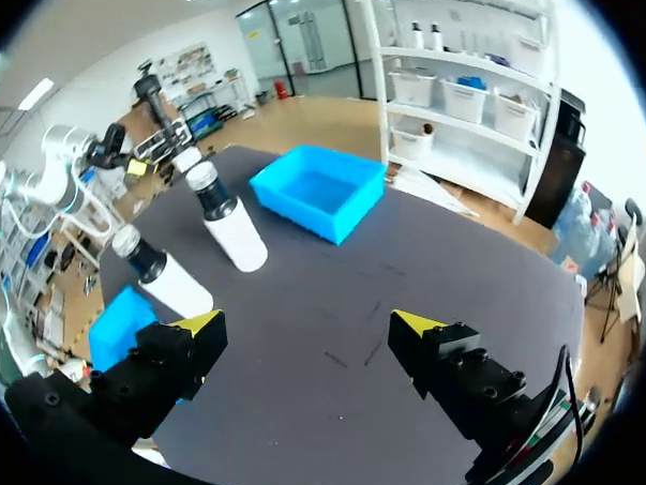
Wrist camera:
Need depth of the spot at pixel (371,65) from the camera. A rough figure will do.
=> 253 centimetres
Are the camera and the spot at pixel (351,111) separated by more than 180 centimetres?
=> yes
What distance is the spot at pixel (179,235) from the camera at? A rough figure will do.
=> 49 centimetres
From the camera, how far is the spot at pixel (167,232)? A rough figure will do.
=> 51 centimetres
